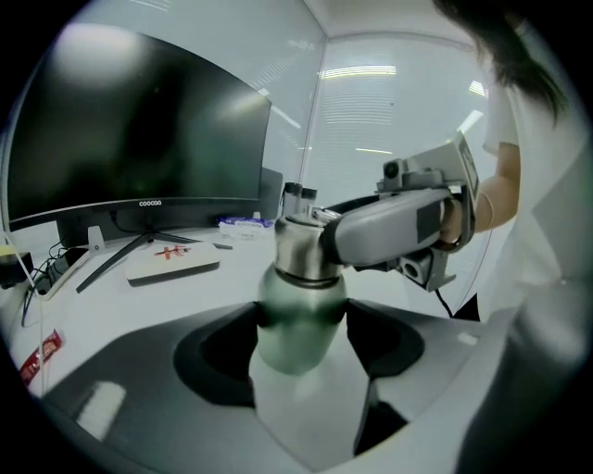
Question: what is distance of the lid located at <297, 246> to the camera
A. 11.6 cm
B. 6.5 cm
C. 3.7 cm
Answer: B. 6.5 cm

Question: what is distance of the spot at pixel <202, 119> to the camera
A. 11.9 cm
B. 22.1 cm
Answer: B. 22.1 cm

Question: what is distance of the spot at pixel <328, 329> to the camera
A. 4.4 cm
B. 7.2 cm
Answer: B. 7.2 cm

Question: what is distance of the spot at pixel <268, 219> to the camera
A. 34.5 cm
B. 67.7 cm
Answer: B. 67.7 cm

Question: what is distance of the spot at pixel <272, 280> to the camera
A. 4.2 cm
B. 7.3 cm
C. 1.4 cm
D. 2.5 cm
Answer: B. 7.3 cm

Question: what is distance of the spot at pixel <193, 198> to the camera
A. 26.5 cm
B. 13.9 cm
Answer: A. 26.5 cm

